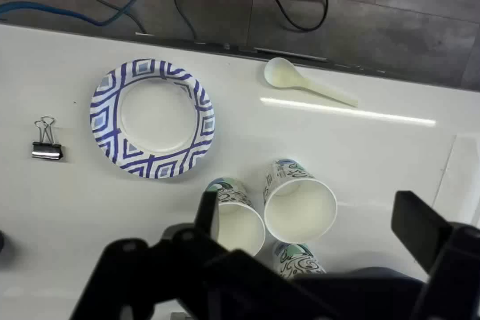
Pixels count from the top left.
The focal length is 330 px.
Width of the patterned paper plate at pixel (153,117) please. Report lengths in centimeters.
15.0cm
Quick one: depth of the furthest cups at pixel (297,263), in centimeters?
44.9cm
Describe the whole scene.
A white tabletop holds a paper plate with a blue and white pattern, a pale spoon, a black binder clip and some patterned cups. Dark gripper parts cover the lower part of the view, partly hiding the cups. Beyond the table's edge there is a grey floor with a few cables.
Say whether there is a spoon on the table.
Yes, there is a spoon on the table.
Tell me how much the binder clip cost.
Can't tell from the photo.
